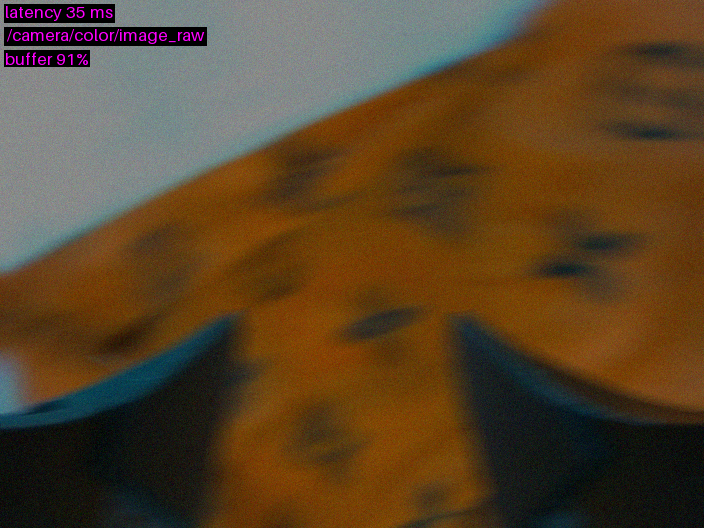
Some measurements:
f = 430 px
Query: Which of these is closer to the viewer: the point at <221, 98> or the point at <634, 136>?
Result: Looks like the point at <634, 136>.
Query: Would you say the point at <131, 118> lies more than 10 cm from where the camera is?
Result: Yes.
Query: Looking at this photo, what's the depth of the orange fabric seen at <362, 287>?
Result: 30.1 cm, roughly.
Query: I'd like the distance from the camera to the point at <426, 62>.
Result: Roughly 28.1 cm.
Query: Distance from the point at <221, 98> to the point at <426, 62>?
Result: It comes to 15.6 cm.
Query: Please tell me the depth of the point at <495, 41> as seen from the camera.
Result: That's 26.7 cm.
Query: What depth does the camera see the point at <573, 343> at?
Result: Estimated at 26.4 cm.
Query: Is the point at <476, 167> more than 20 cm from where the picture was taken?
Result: Yes.
